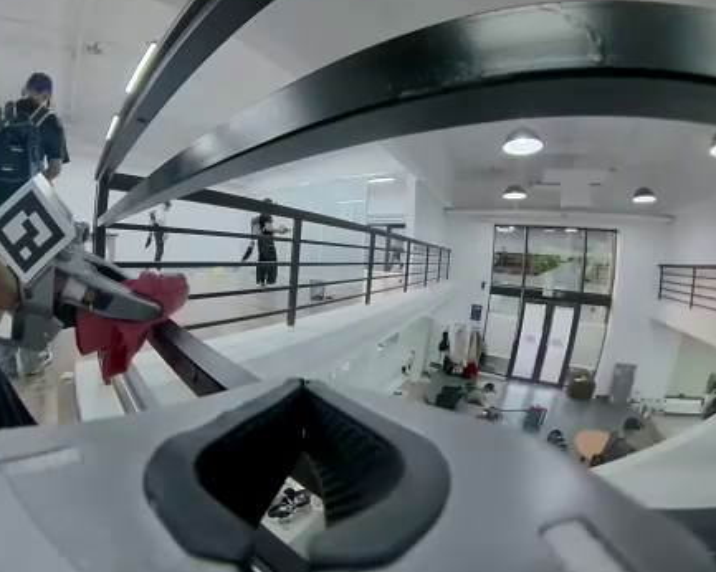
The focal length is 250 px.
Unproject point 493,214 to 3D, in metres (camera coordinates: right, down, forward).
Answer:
(3.537, -1.757, 6.130)

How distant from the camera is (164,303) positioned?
0.769 feet

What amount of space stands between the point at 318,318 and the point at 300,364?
57.6cm

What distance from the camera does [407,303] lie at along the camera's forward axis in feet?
10.641

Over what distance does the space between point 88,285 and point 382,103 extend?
287mm

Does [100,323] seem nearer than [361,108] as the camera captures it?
No

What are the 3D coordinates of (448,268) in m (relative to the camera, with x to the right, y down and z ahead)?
(2.532, -0.453, 6.982)

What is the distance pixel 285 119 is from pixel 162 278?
23.2 cm

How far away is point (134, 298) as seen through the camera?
0.195 metres

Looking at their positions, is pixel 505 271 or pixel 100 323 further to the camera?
pixel 505 271

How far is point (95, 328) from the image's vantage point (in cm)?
17.1

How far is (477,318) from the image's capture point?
22.180 feet

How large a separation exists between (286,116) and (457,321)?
7485 millimetres

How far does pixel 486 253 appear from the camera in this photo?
21.421ft

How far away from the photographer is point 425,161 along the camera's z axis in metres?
3.919

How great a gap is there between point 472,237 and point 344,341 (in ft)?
19.300

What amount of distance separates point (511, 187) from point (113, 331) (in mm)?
6137

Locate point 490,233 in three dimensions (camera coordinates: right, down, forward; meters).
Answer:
(3.551, -1.307, 6.438)

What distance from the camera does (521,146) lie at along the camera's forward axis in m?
2.612

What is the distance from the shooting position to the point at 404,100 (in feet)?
0.381

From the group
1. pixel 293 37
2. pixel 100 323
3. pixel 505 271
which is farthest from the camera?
pixel 505 271

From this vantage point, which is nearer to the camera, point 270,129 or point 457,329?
point 270,129

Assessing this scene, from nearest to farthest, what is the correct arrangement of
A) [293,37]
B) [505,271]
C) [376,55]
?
[376,55], [293,37], [505,271]
